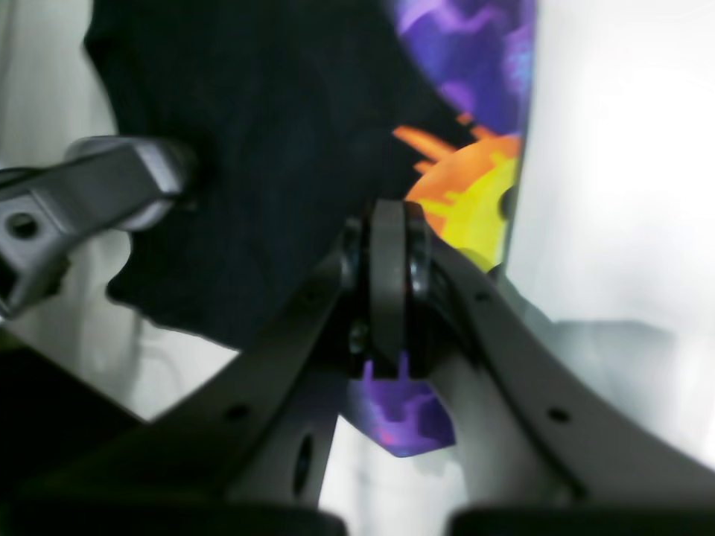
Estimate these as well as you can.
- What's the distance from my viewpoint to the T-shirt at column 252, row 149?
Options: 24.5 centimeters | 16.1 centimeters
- 24.5 centimeters
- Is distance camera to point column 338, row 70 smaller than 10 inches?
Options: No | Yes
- Yes
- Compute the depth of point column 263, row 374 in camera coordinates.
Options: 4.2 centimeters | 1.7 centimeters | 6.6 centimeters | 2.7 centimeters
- 6.6 centimeters
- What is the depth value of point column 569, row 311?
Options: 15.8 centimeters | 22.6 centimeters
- 15.8 centimeters
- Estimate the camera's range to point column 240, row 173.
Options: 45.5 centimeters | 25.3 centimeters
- 25.3 centimeters
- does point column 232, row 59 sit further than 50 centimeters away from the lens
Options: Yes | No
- No
